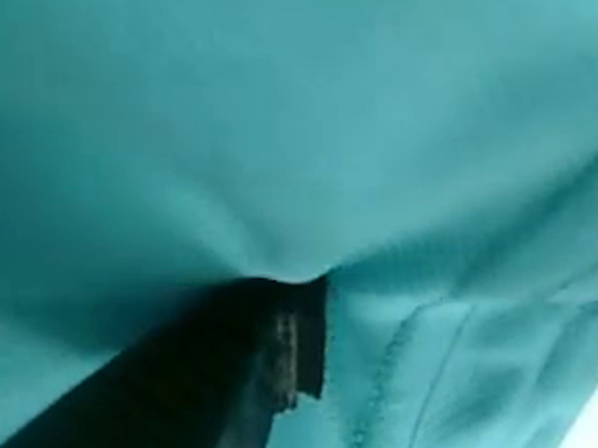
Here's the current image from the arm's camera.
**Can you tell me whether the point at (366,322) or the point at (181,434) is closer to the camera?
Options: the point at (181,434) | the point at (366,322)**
the point at (181,434)

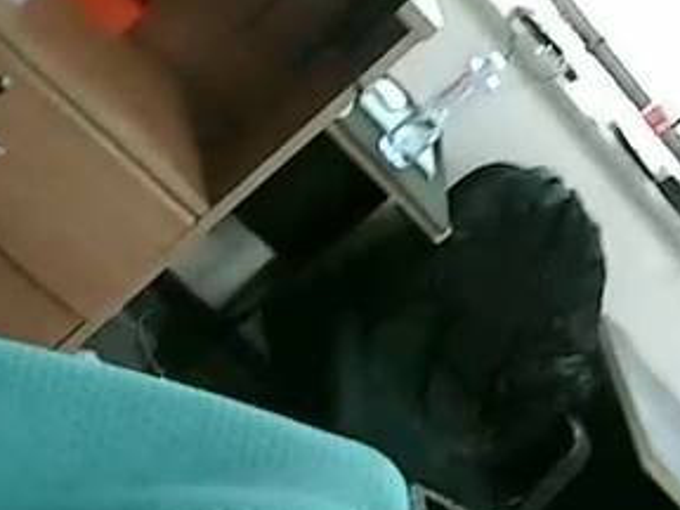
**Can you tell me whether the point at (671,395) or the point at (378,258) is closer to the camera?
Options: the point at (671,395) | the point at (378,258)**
the point at (378,258)

